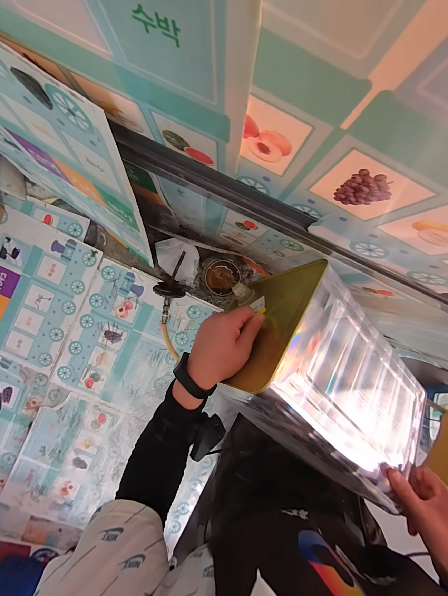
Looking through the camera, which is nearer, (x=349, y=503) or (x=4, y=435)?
(x=349, y=503)

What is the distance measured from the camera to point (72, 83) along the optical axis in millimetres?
190

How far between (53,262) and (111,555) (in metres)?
0.635

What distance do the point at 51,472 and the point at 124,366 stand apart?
0.385 meters

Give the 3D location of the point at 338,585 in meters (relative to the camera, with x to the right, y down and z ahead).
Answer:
(0.116, 0.290, 0.226)

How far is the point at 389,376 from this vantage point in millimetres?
382

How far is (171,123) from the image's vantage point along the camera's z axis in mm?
191

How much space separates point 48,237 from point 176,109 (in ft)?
2.026

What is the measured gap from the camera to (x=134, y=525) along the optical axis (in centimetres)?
27.3

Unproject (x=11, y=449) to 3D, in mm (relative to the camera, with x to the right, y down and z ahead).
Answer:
(-625, 445, 659)

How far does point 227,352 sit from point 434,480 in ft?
1.292

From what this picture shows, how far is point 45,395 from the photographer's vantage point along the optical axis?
0.647 meters

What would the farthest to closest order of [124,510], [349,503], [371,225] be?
[349,503]
[124,510]
[371,225]

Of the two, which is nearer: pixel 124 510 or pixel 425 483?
pixel 124 510

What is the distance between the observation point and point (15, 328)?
62.1cm

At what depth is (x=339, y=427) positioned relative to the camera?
0.296 meters

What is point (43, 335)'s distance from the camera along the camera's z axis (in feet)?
2.052

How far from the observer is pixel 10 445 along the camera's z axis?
0.657m

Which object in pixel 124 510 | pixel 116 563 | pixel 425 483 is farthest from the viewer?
pixel 425 483

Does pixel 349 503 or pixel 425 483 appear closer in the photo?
pixel 425 483

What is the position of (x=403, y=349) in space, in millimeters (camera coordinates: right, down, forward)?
(1014, 291, 1263)

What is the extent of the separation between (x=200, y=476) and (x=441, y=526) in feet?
1.902

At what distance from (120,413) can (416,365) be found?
1.884 metres
